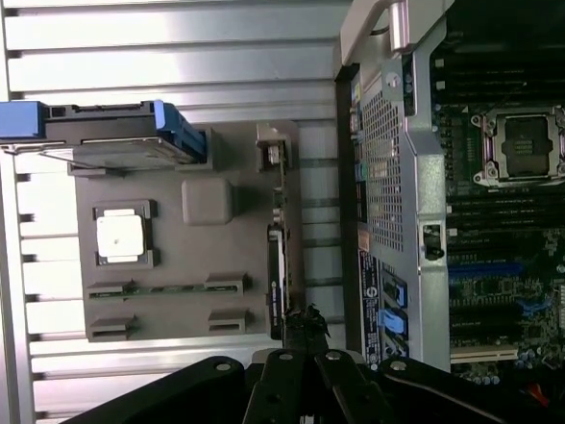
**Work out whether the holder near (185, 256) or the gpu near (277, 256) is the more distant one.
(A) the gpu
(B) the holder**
B

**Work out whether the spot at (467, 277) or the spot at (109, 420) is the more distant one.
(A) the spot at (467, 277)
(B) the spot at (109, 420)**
A

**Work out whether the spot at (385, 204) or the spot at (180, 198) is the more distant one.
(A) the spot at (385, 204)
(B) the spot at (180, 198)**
B

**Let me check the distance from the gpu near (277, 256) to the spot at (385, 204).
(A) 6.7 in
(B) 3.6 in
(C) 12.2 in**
B

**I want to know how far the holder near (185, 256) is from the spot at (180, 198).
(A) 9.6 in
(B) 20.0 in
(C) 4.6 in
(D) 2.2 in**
D

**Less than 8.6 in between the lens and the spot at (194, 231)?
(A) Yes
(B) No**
B

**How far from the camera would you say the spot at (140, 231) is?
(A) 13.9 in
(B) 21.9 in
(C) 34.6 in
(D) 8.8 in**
A

